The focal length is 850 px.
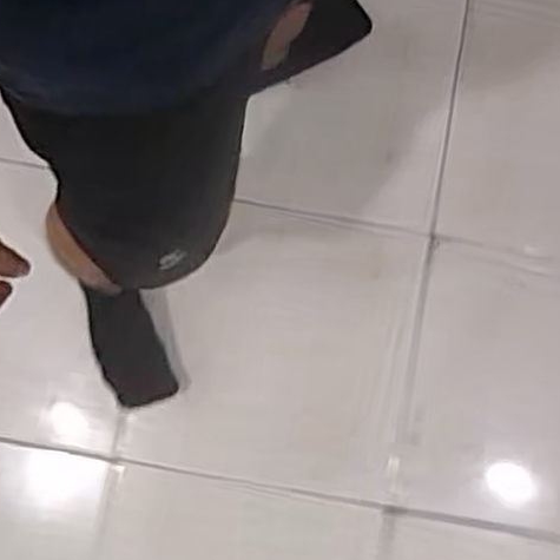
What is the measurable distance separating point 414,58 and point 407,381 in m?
0.495

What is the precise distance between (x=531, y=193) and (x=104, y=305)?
2.191 ft

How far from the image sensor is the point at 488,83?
1288 millimetres

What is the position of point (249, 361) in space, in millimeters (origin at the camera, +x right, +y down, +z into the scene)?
(-45, 121, 1299)

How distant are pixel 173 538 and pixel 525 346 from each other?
58.3cm

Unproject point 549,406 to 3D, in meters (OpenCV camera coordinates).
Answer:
(0.403, 0.187, 1.275)

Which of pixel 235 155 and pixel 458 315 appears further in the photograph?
pixel 458 315

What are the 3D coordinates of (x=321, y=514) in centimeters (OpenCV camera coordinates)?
(6.0, 33.2, 125.0)

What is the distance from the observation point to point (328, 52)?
1.292m

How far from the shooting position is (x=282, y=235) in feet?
4.316

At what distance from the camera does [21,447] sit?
1298 millimetres

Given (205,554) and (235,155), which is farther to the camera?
(205,554)

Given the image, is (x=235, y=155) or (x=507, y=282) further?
(x=507, y=282)

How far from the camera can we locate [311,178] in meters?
1.306

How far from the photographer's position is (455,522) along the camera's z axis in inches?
49.25

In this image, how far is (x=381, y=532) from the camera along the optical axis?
1.244 m

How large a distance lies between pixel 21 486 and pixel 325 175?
641mm

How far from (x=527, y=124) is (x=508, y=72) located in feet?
0.285

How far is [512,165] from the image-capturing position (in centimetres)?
129.2

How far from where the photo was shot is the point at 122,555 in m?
1.257

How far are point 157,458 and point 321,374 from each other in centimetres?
26.8
